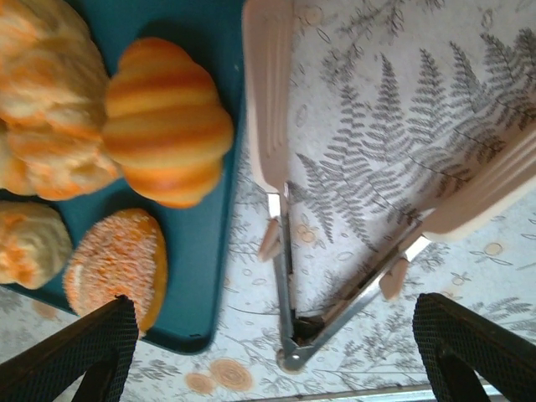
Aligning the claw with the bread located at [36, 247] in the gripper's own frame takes 16.9 centimeters to the left and 6.0 centimeters down.
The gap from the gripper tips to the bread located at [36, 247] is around 21.6 centimeters.
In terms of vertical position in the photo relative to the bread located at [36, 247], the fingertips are further down.
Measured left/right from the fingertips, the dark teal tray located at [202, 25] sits 3.8 centimeters to the left.
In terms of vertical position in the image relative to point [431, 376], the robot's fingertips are further up.
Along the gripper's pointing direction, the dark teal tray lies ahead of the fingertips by 12.6 centimeters.
